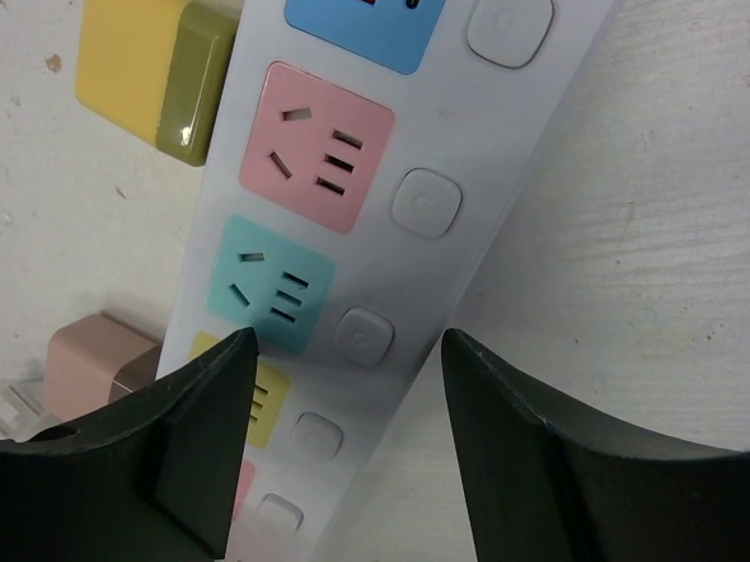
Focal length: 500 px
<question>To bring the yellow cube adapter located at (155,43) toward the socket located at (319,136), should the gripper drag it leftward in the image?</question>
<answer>no</answer>
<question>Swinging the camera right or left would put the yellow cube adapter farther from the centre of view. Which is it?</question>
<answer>right</answer>
